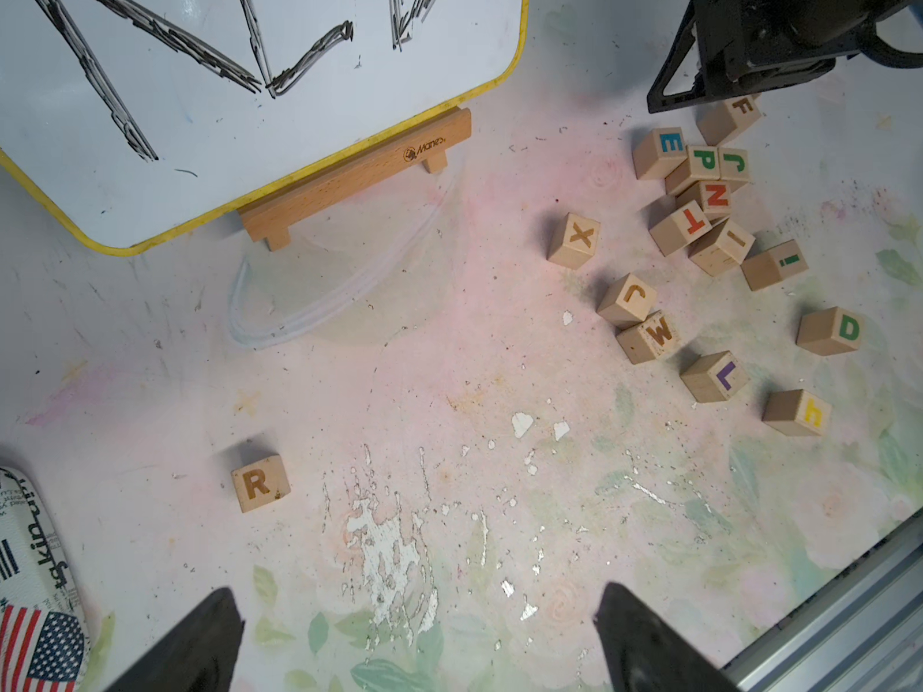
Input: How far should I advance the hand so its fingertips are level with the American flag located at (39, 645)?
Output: about 0.087 meters
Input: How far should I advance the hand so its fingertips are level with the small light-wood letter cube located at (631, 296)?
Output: about 0.254 meters
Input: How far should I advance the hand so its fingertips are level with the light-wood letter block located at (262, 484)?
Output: about 0.153 meters
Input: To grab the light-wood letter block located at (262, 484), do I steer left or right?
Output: left
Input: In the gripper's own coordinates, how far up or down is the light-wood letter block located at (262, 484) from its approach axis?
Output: down by 0.107 meters
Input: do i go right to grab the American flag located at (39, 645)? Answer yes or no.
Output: no
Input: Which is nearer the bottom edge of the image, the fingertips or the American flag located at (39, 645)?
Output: the American flag located at (39, 645)
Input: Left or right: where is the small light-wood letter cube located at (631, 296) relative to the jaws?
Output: right
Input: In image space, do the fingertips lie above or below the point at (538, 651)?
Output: above
